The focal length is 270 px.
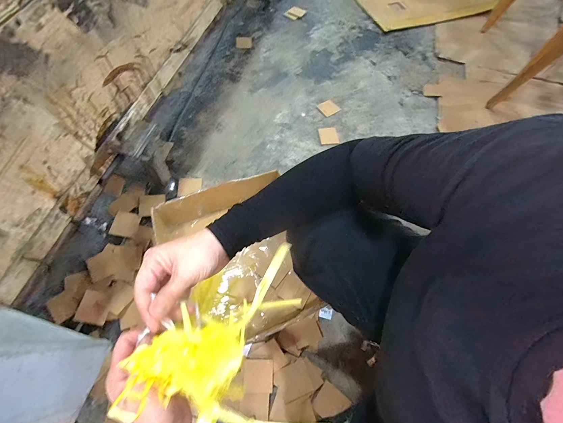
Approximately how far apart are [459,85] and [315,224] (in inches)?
43.31

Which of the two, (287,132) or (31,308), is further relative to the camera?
(287,132)

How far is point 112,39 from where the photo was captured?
51.8 cm

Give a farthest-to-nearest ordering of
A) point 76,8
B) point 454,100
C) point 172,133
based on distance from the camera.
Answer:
point 454,100 > point 172,133 > point 76,8

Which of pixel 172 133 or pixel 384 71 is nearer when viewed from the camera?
pixel 172 133

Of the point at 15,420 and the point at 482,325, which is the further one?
the point at 15,420

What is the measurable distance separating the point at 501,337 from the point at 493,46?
1.568 meters

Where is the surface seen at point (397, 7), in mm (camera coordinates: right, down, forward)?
(605, -1065, 1395)

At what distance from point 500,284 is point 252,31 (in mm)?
1384

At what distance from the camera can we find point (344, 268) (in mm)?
395

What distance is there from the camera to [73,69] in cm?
46.2

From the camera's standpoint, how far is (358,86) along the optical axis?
1.078 metres

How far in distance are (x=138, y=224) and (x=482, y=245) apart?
2.568 ft

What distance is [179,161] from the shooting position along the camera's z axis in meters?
0.871

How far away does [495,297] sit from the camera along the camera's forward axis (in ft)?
0.612

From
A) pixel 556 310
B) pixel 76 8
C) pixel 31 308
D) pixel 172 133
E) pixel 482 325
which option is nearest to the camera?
pixel 556 310

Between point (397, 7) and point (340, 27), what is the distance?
418 millimetres

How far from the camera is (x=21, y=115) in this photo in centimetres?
40.4

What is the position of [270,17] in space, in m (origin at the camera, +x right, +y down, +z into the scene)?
(-0.053, -0.907, 1.248)

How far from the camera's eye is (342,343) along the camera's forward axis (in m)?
0.650

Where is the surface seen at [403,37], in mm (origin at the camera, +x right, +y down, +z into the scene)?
(551, -786, 1206)

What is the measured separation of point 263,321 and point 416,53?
1.281 metres

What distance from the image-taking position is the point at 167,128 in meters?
0.926
